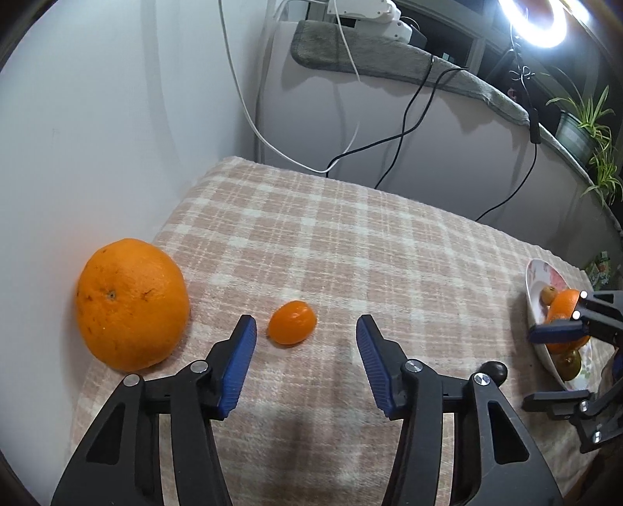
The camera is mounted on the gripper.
[INFO] the surface at 235,379 / the surface at 347,219 distance: 6.9 inches
[INFO] farther object (the surface at 469,249 | the surface at 165,239): the surface at 469,249
[INFO] straight-line distance the surface at 469,249 to the surface at 165,239: 12.0 inches
[INFO] viewer distance to the surface at 235,379: 3.1 inches
[INFO] Distance (the surface at 315,140, the surface at 286,393): 15.2 inches
